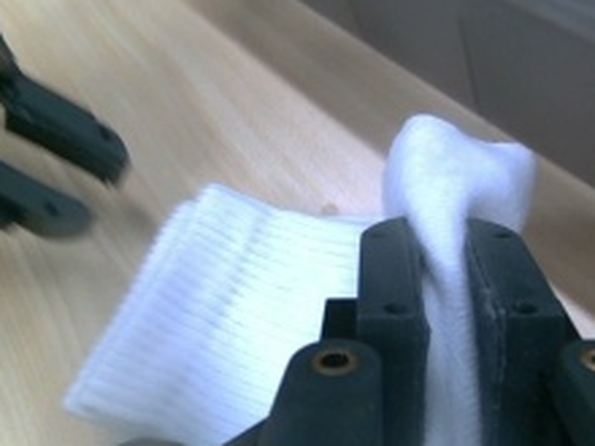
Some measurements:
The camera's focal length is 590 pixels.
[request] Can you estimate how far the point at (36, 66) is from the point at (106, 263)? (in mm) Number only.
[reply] 134
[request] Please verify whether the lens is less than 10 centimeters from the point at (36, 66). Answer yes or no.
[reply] No.
